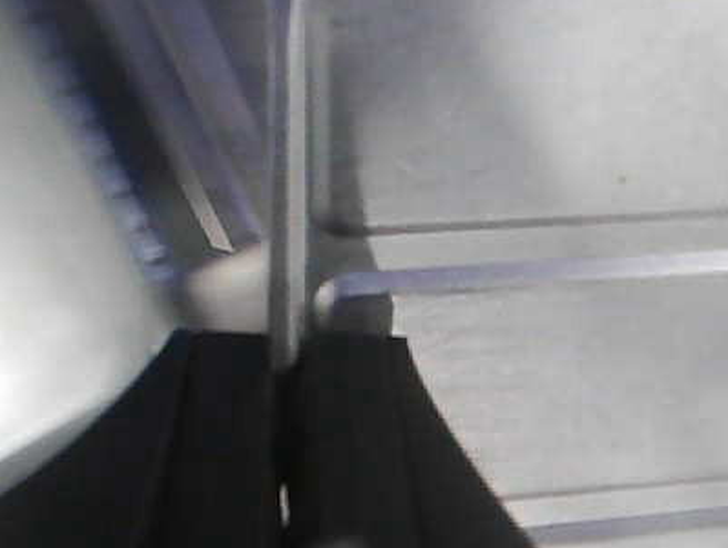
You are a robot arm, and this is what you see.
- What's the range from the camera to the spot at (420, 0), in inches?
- 4.7 in
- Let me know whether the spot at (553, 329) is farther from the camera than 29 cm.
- no
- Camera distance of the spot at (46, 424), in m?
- 0.282 m
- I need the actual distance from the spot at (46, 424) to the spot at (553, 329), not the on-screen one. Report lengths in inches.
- 7.5 in
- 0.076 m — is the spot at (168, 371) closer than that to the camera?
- no
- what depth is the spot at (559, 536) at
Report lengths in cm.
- 17.1 cm
